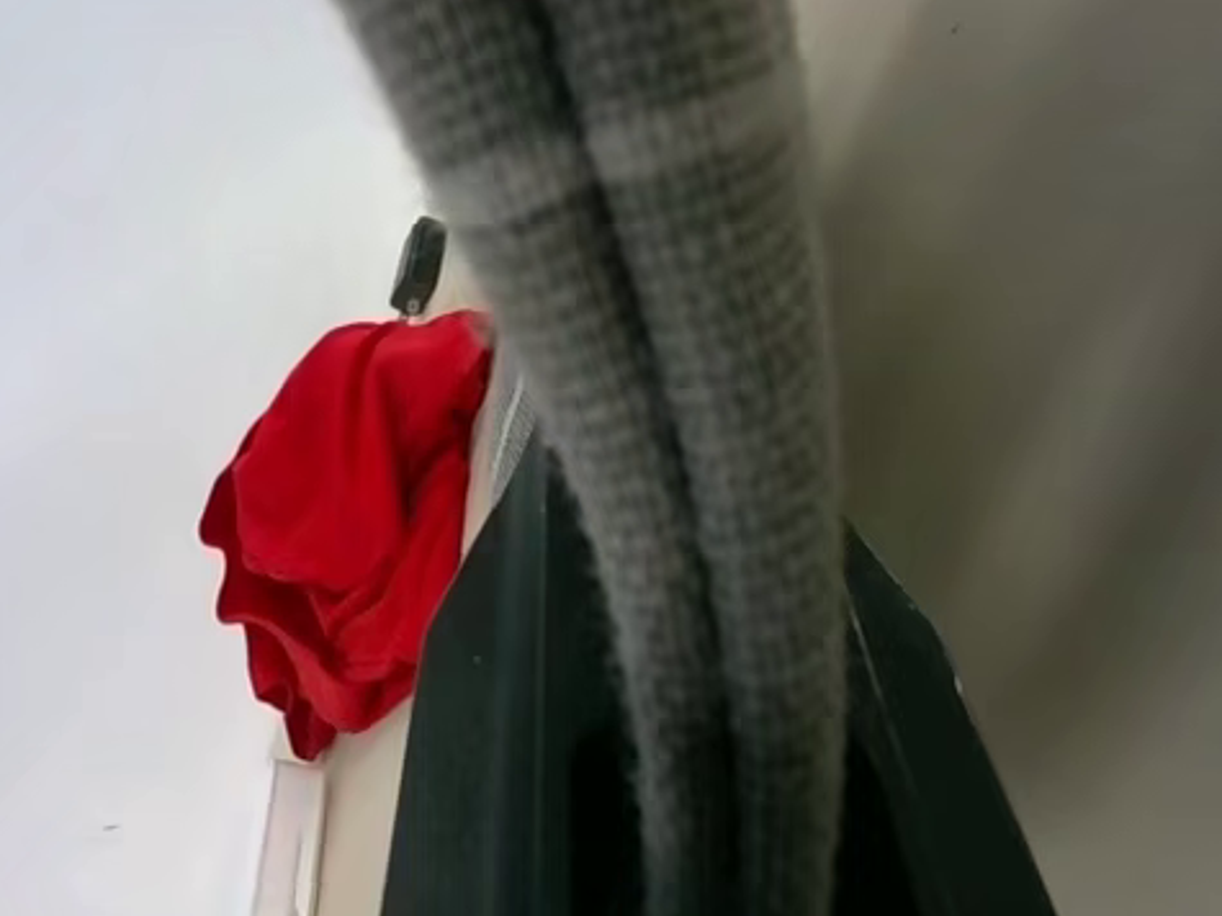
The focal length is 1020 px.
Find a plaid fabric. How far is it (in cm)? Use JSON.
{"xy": [613, 219], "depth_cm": 5.6}
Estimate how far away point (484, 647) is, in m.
0.066
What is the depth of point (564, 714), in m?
0.060
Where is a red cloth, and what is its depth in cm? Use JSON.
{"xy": [333, 513], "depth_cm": 38.9}
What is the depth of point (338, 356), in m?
0.416
